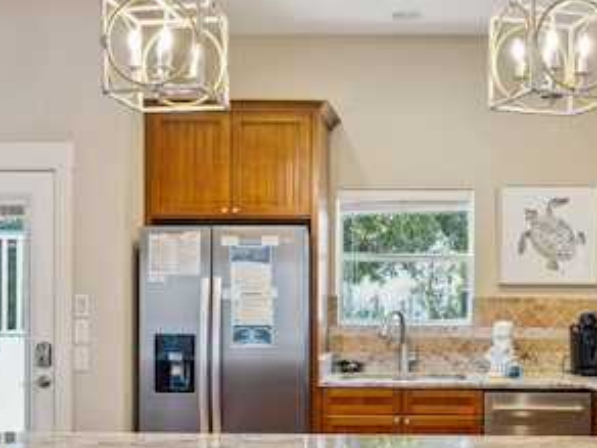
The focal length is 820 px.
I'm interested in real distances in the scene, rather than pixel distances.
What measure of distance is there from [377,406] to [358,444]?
1.90 m

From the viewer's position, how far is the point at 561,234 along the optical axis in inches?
198

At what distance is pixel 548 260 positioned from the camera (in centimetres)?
503

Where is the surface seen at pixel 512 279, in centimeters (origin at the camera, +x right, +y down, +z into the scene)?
(135, 35, 507)

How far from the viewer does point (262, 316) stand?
4.49 meters

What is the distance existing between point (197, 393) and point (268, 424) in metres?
0.42

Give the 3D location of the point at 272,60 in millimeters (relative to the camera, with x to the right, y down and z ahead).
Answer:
(-145, -1029, 5377)

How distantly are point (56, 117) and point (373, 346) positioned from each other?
7.41ft

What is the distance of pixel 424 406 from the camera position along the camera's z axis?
176 inches

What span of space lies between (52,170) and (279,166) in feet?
3.95

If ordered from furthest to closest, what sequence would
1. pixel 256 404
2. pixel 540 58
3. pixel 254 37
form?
pixel 254 37 > pixel 256 404 > pixel 540 58

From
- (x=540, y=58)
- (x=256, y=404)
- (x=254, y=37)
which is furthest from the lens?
(x=254, y=37)

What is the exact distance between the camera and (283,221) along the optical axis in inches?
187

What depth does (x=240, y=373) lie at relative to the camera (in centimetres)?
448

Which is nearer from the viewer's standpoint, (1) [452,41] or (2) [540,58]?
(2) [540,58]

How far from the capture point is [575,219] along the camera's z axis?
5012mm

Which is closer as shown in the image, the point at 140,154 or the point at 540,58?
the point at 540,58

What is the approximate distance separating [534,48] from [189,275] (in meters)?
2.78

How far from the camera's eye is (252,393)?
4.46 m

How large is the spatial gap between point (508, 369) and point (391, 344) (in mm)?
800

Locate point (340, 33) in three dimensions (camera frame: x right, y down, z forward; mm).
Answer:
(276, -1188, 5273)

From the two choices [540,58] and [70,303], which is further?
[70,303]

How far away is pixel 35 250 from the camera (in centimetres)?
468
